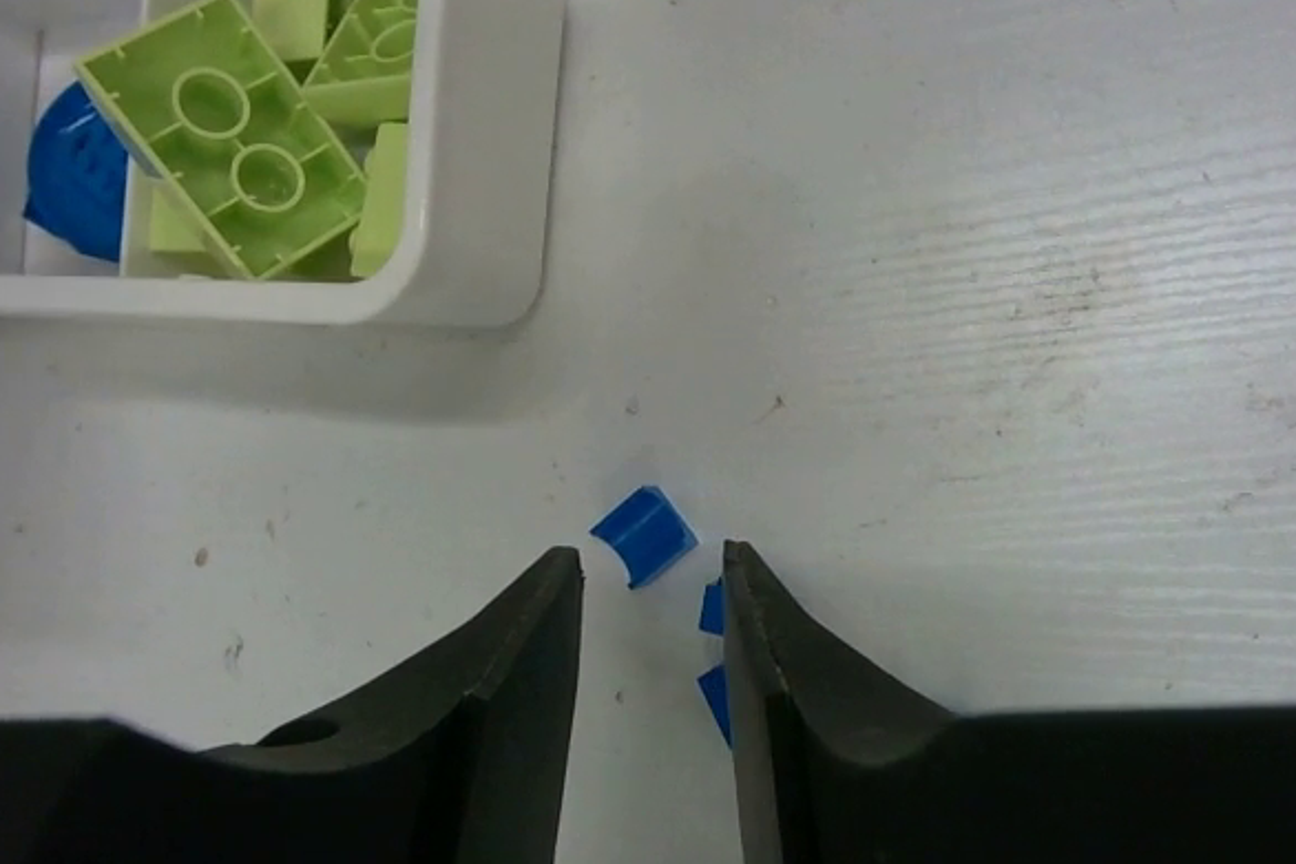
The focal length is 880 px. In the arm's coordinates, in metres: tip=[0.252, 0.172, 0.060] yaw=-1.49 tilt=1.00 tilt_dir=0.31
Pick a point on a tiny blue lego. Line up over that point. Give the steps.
Tiny blue lego: pixel (644, 527)
Going straight down, the gripper lands at: (719, 554)
Error right in the image ≈ -0.014 m
Error up in the image ≈ 0.006 m
Image right, in the arm's axes = (cos(yaw), sin(yaw)) = (cos(-1.49), sin(-1.49)) = (0.081, -0.997)
Image up, in the arm's axes = (-sin(yaw), cos(yaw)) = (0.997, 0.081)
Move = error right * image right + error up * image up = -0.014 * (0.081, -0.997) + 0.006 * (0.997, 0.081) = (0.005, 0.014) m
Goal = tip + move = (0.252, 0.172) + (0.005, 0.014) = (0.257, 0.186) m
Length of the move = sqrt(0.005^2 + 0.014^2) = 0.015 m
Lined up already (within 0.02 m)? 0.015 < 0.02, so yes
